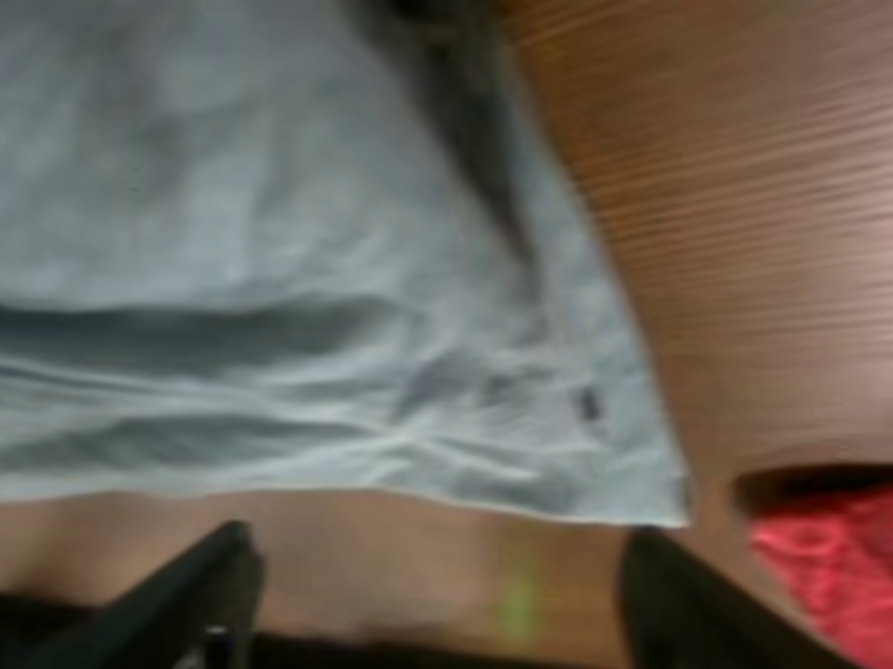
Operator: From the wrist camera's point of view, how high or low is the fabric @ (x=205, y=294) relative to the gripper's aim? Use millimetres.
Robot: 16 mm up
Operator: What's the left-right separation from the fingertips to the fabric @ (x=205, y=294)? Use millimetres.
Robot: 60 mm to the left
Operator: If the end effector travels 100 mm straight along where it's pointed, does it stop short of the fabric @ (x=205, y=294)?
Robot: no
